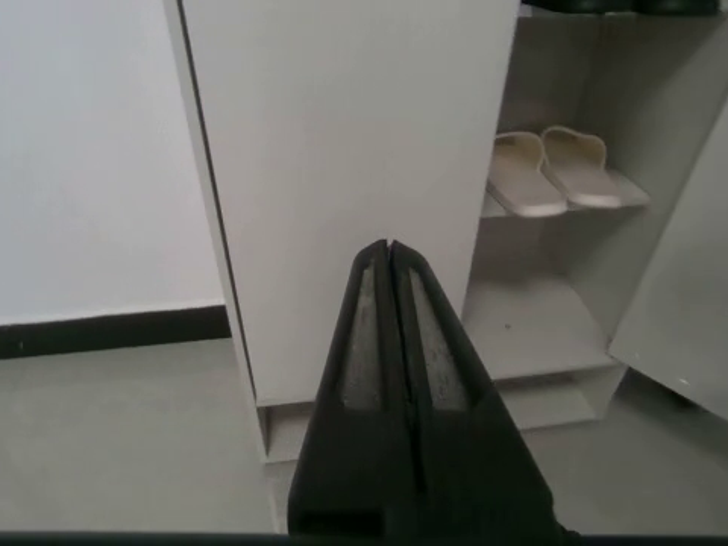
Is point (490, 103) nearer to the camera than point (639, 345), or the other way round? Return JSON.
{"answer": "point (490, 103)"}

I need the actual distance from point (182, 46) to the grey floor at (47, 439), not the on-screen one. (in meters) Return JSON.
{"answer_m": 0.678}

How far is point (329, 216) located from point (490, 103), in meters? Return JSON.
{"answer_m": 0.168}

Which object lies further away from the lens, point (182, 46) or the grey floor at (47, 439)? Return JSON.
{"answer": "grey floor at (47, 439)"}

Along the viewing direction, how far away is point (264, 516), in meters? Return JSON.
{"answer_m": 0.672}

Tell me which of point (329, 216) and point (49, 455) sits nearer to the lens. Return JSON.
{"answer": "point (329, 216)"}

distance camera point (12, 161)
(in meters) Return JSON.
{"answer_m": 0.654}

